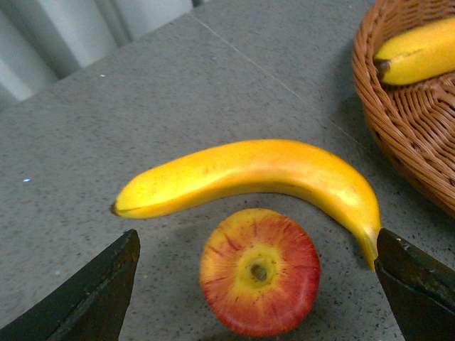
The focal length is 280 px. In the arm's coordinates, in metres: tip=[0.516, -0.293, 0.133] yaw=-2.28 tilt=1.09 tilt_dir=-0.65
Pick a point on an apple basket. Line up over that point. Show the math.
Apple basket: at (419, 104)
Going straight down, the gripper lands at: (253, 269)
Offset right in the picture ≈ 0.146 m
Offset up in the picture ≈ 0.143 m
Picture right, in the arm's axes = (cos(yaw), sin(yaw)) = (cos(-2.28), sin(-2.28)) = (-0.651, -0.759)
Picture up, in the arm's axes = (-sin(yaw), cos(yaw)) = (0.759, -0.651)
Move = offset right × picture right + offset up × picture up = 0.146 × (-0.651, -0.759) + 0.143 × (0.759, -0.651) = (0.013, -0.204) m
Target = tip + move = (0.516, -0.293) + (0.013, -0.204) = (0.529, -0.497) m
Distance to move = √(0.013² + (-0.204)²) = 0.204 m
Lined up to begin with (within 0.02 m)? 0.204 ≥ 0.02, so no
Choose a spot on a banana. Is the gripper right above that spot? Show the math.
Banana: at (419, 55)
Going straight down, the gripper lands at: (253, 269)
Offset right in the picture ≈ 0.132 m
Offset up in the picture ≈ 0.155 m
Picture right, in the arm's axes = (cos(yaw), sin(yaw)) = (cos(-2.28), sin(-2.28)) = (-0.651, -0.759)
Picture up, in the arm's axes = (-sin(yaw), cos(yaw)) = (0.759, -0.651)
Move = offset right × picture right + offset up × picture up = 0.132 × (-0.651, -0.759) + 0.155 × (0.759, -0.651) = (0.032, -0.201) m
Target = tip + move = (0.516, -0.293) + (0.032, -0.201) = (0.548, -0.494) m
Distance to move = √(0.032² + (-0.201)²) = 0.204 m
Lined up (within 0.02 m)? 0.204 ≥ 0.02, so no
